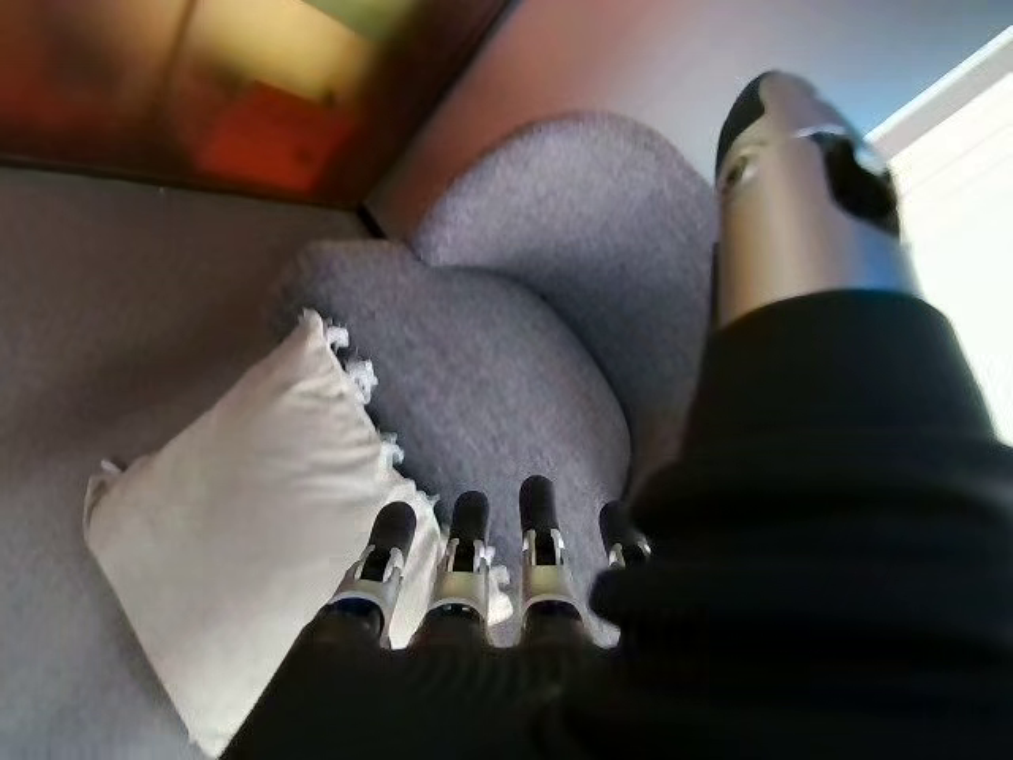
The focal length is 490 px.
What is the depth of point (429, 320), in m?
0.624
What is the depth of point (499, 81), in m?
1.129
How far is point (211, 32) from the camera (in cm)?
77.3
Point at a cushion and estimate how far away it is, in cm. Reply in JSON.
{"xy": [252, 516], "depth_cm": 47.0}
